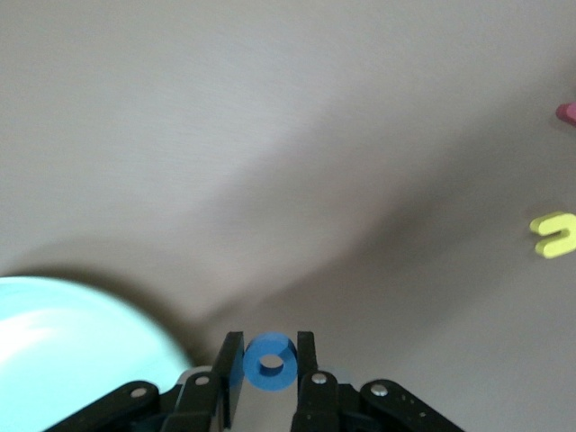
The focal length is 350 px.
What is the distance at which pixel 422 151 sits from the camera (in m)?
0.196

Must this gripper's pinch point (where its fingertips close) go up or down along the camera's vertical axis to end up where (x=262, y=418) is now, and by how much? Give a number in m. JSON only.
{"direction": "down", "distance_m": 0.069}

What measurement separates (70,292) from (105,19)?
0.479 feet

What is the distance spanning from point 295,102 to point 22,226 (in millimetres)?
175

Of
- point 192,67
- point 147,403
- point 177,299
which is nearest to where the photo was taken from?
point 147,403

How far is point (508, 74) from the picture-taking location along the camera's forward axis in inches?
7.41

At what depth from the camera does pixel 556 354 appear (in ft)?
0.721

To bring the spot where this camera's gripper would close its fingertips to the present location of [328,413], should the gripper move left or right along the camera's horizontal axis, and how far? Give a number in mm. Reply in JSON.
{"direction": "right", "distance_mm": 20}

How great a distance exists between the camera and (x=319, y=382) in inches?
4.53

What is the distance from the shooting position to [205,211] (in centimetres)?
20.2

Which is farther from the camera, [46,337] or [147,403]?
[46,337]

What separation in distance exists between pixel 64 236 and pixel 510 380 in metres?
0.292

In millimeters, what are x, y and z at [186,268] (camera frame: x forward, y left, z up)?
(208, 62, -29)

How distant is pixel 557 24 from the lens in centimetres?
18.3

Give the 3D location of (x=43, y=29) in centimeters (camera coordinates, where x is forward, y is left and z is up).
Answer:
(18.4, 13.1, 10.1)

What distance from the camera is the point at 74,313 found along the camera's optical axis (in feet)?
0.681

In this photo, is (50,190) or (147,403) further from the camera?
(50,190)

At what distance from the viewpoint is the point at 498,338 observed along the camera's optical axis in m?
0.218

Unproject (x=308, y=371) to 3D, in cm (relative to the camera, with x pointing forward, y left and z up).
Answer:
(12.4, -0.6, -5.4)

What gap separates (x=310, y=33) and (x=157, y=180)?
11.7cm

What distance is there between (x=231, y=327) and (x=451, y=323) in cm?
13.7

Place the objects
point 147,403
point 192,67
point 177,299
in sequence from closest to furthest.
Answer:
point 147,403
point 192,67
point 177,299

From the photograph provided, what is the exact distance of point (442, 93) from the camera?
190 mm

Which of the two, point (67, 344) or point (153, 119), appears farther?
point (67, 344)

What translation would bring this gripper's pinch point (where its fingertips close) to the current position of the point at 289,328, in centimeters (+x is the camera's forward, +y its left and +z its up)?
(5.2, -0.9, -0.5)

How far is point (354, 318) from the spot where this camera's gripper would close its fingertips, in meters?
0.071

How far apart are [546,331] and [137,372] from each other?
0.845 feet
